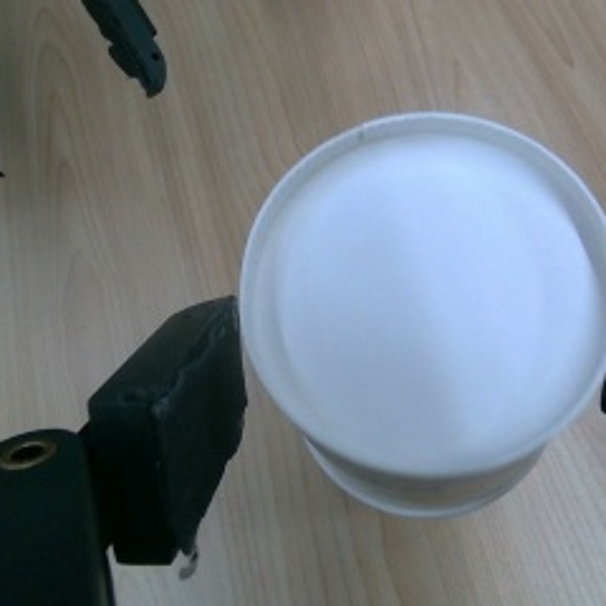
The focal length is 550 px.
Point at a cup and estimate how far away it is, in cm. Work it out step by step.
Position in the image: (430, 279)
Endpoints: (301, 429), (565, 165)
Size in pixels = sqrt((565 - 301)^2 + (429 - 165)^2) = 373 px
Real size ≈ 5.4 cm
Depth = focal length * real size / size in pixels = 550 * 5.4 / 373 = 8.0 cm
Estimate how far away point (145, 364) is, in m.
0.074
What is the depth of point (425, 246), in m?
0.082
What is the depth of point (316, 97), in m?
0.303
